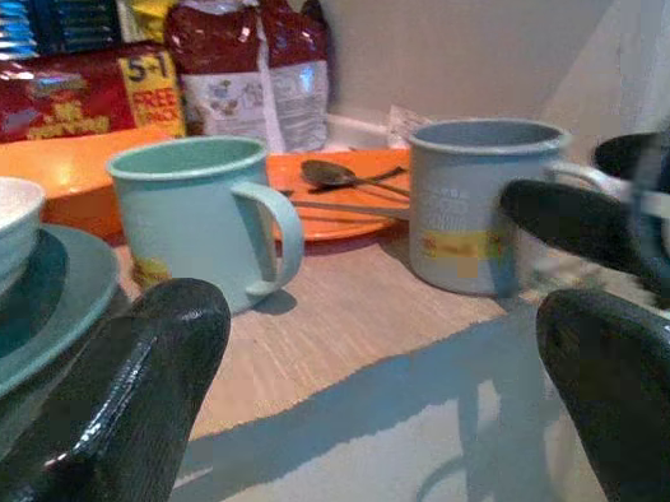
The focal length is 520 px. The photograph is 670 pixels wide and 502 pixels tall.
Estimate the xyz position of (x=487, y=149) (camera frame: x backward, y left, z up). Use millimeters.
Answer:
(-236, -69, 46)

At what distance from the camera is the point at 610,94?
32.0 centimetres

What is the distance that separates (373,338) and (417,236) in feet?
0.22

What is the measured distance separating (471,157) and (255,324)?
0.429 ft

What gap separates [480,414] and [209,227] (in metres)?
0.22

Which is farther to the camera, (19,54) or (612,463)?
(19,54)

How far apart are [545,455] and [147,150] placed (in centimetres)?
38.4

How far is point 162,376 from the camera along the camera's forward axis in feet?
0.23

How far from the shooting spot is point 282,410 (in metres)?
0.20

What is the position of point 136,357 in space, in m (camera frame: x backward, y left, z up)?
(-0.067, 0.026, -0.014)

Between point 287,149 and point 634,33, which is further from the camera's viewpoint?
point 287,149

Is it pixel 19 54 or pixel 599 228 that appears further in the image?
pixel 19 54

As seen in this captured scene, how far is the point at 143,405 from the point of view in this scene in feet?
0.22

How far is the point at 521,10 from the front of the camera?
0.36m

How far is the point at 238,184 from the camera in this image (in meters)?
0.24

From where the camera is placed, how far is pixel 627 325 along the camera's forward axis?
75mm

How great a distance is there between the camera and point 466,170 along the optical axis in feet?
0.80
